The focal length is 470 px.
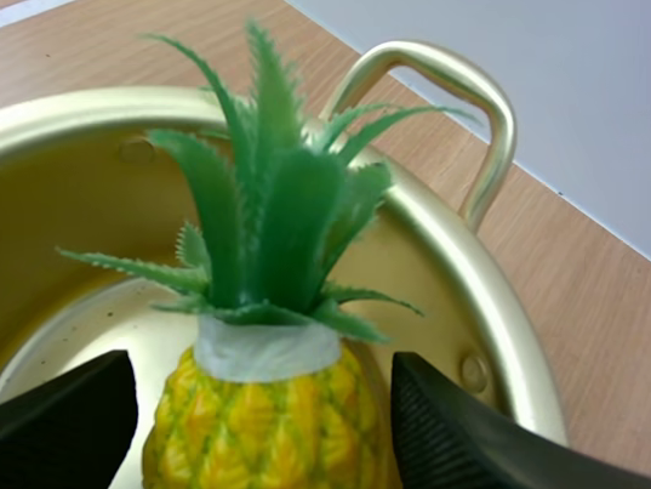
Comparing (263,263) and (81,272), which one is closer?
(263,263)

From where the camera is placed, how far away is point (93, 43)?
230 mm

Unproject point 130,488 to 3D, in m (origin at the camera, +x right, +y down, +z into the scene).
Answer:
(-0.058, 0.073, 0.138)

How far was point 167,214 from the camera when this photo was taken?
15.4 centimetres

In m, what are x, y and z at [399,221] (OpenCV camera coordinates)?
(0.019, -0.006, 0.123)

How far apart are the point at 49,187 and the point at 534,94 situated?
241mm

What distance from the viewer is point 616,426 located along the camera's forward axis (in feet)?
0.59

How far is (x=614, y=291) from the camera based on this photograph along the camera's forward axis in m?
0.22

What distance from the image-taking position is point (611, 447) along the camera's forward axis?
17.7 cm

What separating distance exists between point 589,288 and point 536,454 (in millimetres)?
173

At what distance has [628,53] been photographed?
0.25 metres

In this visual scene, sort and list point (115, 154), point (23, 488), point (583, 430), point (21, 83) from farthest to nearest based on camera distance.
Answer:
point (21, 83) > point (583, 430) > point (115, 154) > point (23, 488)

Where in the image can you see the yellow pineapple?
(266, 436)

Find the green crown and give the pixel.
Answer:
(270, 209)

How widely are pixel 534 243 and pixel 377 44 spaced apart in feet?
0.46

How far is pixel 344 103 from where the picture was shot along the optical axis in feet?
0.45

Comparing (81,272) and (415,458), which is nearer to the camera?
(415,458)

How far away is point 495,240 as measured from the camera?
21.7 centimetres

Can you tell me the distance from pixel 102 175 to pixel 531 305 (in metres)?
0.17
